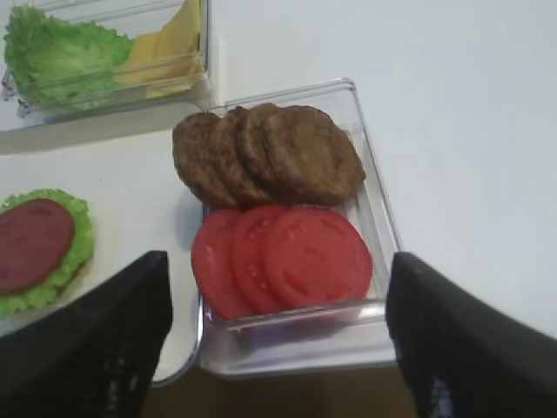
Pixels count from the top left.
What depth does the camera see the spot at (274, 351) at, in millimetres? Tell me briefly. The depth of the spot at (274, 351) is 298 mm.
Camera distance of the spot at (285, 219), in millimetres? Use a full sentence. The distance from the camera to the spot at (285, 219) comes out to 309 mm.
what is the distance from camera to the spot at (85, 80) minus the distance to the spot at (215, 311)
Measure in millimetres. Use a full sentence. The extra depth of the spot at (85, 80) over the spot at (215, 311) is 121 mm.
